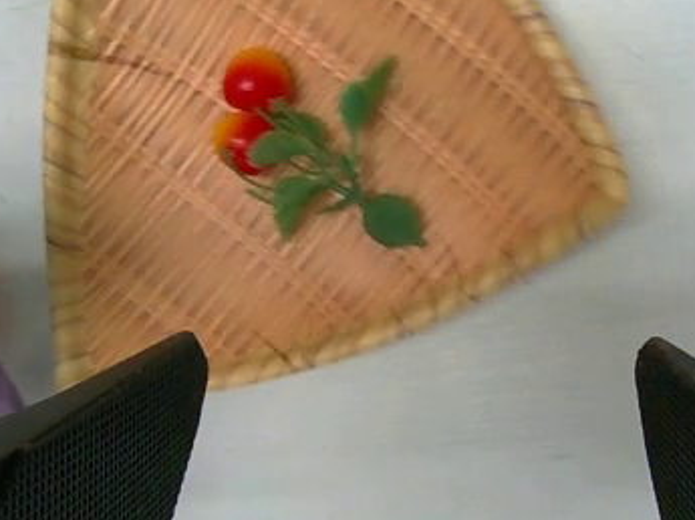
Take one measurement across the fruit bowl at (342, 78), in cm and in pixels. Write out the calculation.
True size ≈ 19.8 cm
Edges: (47, 78), (579, 78)
Size in the image = 579 - 47 = 532 px
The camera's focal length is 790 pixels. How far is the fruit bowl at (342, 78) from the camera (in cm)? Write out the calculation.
Depth = focal length · true size / size in the image = 790 · 19.8 / 532 = 29.4 cm
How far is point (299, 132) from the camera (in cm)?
30.7
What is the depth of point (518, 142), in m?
0.290
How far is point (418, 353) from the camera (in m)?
0.343
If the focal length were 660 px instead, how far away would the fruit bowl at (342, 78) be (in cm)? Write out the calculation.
Depth = focal length · true size / size in the image = 660 · 19.8 / 532 = 24.6 cm
